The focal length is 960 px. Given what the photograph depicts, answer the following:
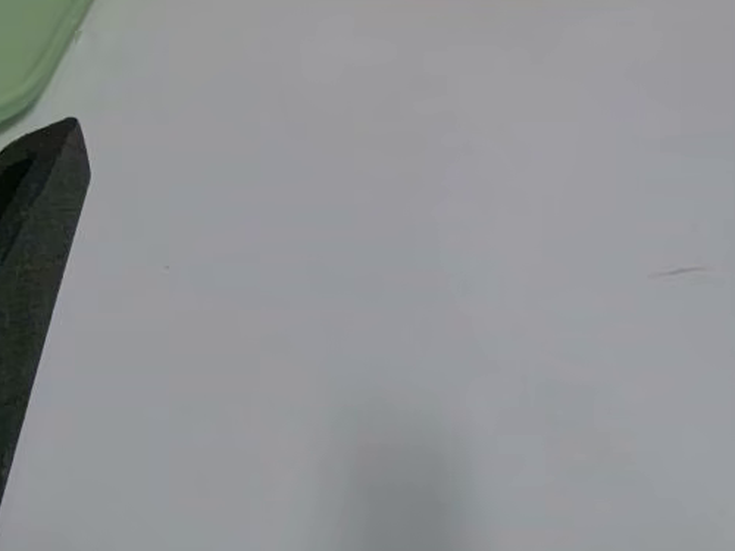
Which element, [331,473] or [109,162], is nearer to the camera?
[331,473]

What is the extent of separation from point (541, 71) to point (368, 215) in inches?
4.39

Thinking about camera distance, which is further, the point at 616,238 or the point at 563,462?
the point at 616,238

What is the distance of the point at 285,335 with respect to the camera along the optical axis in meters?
0.242

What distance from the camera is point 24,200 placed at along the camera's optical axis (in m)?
0.101

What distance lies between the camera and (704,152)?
1.104ft

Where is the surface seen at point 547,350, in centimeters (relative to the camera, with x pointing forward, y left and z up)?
(25.8, -4.8, -2.0)

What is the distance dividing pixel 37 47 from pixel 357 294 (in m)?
0.131

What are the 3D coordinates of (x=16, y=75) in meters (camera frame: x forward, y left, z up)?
(0.281, 0.105, 0.060)

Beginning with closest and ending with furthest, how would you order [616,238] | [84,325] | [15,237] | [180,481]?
[15,237], [180,481], [84,325], [616,238]

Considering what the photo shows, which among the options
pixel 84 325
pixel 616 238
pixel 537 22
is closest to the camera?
pixel 84 325

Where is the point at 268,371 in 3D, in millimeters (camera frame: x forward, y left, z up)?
(234, 24, -23)

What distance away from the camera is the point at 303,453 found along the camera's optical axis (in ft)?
0.725

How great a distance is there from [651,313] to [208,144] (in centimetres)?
13.9

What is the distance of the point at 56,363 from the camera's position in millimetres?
222

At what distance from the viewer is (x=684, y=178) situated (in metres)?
0.323

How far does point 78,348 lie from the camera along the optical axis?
226 mm

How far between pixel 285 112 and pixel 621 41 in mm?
154

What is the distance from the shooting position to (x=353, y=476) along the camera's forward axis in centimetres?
22.0

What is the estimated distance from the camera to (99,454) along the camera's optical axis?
21.0 cm

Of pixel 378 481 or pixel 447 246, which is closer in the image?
pixel 378 481

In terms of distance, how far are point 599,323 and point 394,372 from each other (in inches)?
2.54

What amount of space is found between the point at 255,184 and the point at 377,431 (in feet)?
0.281
